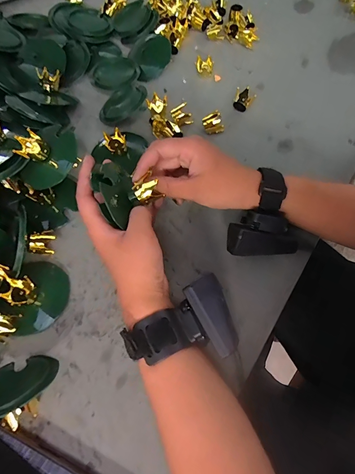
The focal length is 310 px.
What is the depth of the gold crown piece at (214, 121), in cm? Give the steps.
Endpoints: (210, 113), (216, 134)
True size ≈ 2.9 cm
Apparent size = sqrt((216 - 210)^2 + (134 - 113)^2) = 22 px
Distance from the camera = focal length * true size / apparent size = 310 * 2.9 / 22 = 40.9 cm
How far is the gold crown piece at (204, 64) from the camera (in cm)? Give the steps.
Endpoints: (208, 55), (208, 75)
True size ≈ 3.1 cm
Apparent size = 75 - 55 = 20 px
Distance from the camera = focal length * true size / apparent size = 310 * 3.1 / 20 = 48.0 cm
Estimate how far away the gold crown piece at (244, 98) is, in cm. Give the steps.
Endpoints: (249, 88), (233, 108)
True size ≈ 3.6 cm
Apparent size = sqrt((249 - 233)^2 + (108 - 88)^2) = 26 px
Distance from the camera = focal length * true size / apparent size = 310 * 3.6 / 26 = 42.9 cm
